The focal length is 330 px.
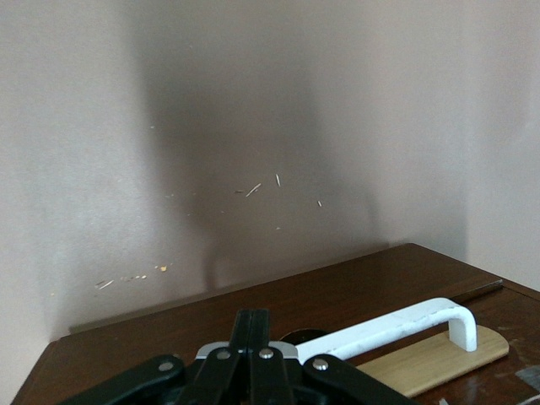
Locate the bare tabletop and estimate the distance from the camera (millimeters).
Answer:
[184, 327], 256 millimeters

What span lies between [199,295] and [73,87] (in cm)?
19.5

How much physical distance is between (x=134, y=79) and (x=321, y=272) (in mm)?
233

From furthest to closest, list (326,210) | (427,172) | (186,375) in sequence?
1. (427,172)
2. (326,210)
3. (186,375)

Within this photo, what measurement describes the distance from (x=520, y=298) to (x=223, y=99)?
27.6cm

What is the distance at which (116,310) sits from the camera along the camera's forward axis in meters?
0.273

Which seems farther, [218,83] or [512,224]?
[512,224]

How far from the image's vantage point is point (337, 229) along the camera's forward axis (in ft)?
1.074

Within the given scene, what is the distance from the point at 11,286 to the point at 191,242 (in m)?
0.137

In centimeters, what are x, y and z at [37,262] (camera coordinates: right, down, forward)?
(-18.1, 4.4, 25.0)

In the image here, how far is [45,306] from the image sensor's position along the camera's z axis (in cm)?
25.6

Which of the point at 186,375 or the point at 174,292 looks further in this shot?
the point at 174,292

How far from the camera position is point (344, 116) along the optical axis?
0.310 m

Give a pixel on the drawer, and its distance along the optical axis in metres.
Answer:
(337, 291), 0.279 metres

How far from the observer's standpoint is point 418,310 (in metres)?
0.175

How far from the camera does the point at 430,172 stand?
35.2 centimetres

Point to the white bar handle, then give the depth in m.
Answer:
(396, 324), 0.165 m

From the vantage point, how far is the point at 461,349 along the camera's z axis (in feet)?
0.577

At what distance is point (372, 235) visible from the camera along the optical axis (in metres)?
0.342

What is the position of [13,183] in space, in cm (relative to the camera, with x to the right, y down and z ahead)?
(-18.9, -1.7, 23.7)
